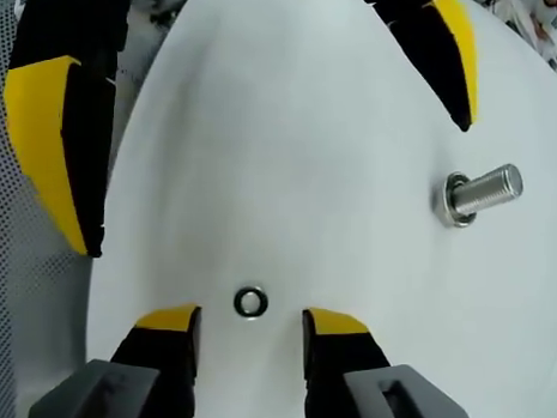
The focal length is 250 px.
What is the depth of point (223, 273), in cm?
14.3
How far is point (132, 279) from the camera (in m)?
0.147
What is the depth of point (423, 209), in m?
0.139
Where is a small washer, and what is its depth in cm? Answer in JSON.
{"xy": [252, 301], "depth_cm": 13.8}
